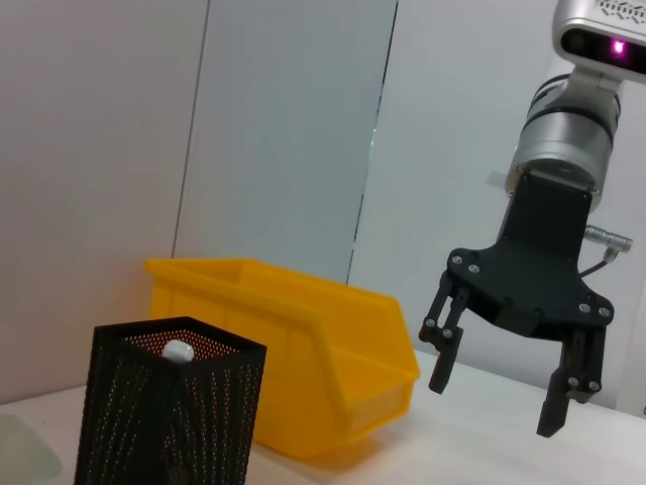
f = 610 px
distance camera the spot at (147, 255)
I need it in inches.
23.2 in

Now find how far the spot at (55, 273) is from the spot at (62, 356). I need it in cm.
7.5 cm

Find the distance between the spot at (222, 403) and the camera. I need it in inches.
13.6 in

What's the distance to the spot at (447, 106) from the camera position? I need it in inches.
35.5 in

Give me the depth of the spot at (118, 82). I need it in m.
0.523 m

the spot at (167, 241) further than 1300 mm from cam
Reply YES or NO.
NO

